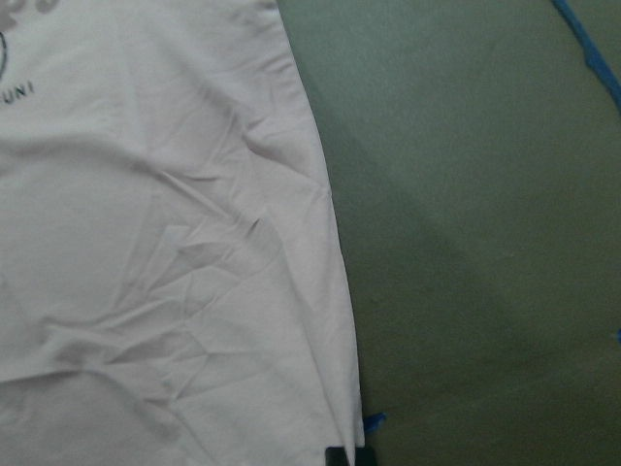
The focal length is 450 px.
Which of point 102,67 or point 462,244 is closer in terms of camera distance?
point 462,244

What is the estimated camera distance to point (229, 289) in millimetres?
259

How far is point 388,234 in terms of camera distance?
0.250m

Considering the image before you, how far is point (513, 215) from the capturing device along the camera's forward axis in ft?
0.789

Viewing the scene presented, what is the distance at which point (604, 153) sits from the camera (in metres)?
0.240

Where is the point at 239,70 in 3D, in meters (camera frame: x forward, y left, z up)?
(0.296, 0.048, 0.106)

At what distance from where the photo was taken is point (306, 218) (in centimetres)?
26.0

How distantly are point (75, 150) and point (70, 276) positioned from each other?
0.283ft

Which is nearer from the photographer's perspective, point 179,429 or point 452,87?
point 179,429

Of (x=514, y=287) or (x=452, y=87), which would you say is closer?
(x=514, y=287)

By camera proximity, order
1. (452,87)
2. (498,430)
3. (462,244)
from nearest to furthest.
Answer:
(498,430), (462,244), (452,87)

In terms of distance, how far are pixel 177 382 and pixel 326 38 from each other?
22.9 centimetres

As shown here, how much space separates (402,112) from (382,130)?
0.053ft

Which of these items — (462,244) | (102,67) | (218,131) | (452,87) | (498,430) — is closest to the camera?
(498,430)

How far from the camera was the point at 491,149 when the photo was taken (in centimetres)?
25.2

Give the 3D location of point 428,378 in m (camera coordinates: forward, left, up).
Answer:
(0.227, -0.059, -0.074)

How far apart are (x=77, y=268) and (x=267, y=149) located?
0.462 feet

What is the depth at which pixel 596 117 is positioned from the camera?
0.806ft

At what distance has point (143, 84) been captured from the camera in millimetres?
308

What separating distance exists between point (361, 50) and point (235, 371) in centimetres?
20.8

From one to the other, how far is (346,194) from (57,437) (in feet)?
0.711

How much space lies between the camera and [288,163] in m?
0.271

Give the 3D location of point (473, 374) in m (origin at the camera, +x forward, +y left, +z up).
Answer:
(0.224, -0.081, -0.071)
